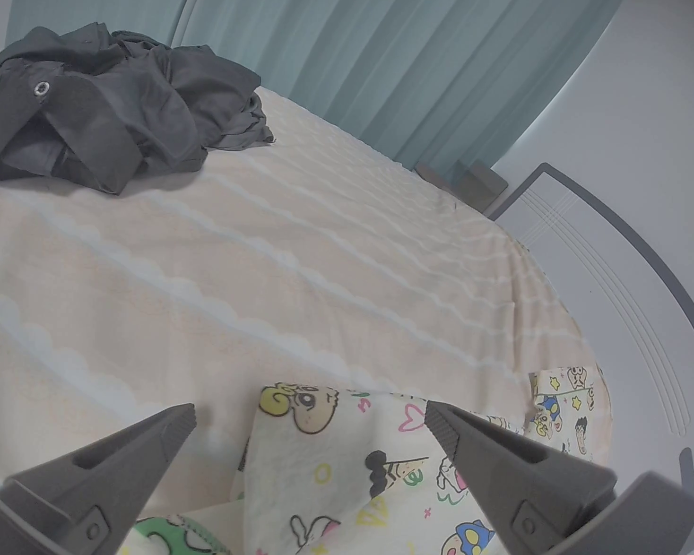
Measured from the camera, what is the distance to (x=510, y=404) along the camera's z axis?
270 mm

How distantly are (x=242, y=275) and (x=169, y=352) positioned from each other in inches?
3.17

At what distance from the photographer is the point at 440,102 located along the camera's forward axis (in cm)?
106.2

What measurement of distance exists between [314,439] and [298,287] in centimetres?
12.1

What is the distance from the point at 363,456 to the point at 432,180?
1.315 m

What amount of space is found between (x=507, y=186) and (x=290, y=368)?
136.8 cm

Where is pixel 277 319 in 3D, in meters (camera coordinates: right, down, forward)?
(-0.049, 0.030, 0.168)

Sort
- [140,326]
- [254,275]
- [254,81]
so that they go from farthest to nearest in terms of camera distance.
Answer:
[254,81], [254,275], [140,326]

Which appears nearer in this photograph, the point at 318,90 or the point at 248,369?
the point at 248,369

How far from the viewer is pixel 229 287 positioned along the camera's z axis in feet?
0.524

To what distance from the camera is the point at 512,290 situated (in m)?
0.461

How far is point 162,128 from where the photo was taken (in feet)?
0.556

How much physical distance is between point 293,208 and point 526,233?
1.040m

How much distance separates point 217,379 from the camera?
0.116 metres

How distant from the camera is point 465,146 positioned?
1.254 m

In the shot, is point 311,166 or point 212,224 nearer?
point 212,224

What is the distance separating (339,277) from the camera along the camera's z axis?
0.795 feet

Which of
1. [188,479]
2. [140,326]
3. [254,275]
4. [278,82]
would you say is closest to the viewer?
[188,479]

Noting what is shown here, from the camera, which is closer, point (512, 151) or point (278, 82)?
point (278, 82)

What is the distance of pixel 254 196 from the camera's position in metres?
0.256

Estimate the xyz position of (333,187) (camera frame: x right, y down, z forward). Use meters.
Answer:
(-0.020, -0.149, 0.397)

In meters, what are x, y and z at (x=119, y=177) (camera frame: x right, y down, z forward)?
(-0.178, -0.084, 0.136)

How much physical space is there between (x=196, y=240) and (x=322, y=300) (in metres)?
0.115
